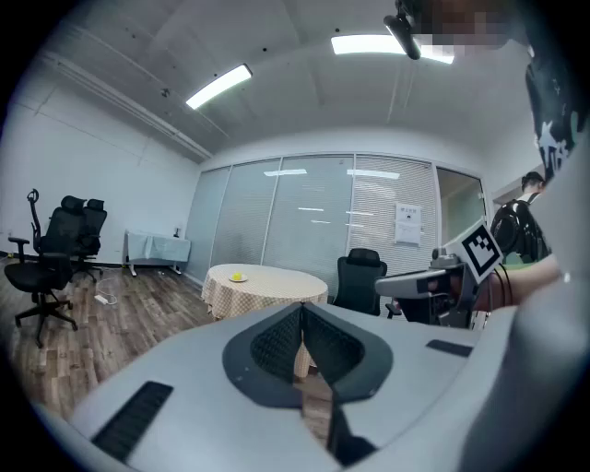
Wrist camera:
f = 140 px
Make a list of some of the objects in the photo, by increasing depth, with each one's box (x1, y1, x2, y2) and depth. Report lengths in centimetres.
black office chair: [334, 248, 387, 316]; 135.1 cm
white paper sign: [395, 221, 421, 245]; 136.5 cm
white paper sign: [395, 203, 421, 226]; 138.9 cm

